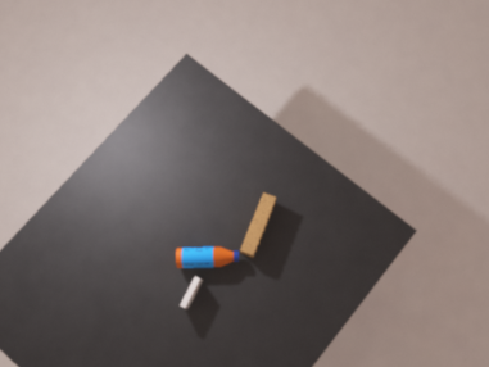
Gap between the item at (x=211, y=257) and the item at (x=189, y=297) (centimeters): 2.4
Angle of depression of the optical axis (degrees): 74
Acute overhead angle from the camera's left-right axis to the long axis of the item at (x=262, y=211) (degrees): 68
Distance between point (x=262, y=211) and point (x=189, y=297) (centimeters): 29.5
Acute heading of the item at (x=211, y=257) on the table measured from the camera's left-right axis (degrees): 2
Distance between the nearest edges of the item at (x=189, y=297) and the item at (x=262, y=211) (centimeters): 12.7
